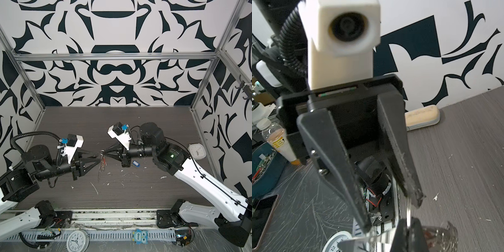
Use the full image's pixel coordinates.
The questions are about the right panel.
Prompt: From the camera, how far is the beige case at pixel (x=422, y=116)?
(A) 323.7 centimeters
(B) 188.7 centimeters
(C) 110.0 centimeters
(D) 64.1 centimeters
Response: (D)

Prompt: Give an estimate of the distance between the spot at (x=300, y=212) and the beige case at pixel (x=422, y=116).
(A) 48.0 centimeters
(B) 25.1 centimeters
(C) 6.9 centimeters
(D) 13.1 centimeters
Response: (A)

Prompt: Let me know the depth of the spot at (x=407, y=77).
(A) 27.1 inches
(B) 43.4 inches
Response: (A)

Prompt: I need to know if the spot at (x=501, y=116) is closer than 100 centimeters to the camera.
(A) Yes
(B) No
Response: (A)

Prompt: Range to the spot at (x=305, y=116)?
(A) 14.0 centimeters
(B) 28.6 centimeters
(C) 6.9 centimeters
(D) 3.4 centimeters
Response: (A)

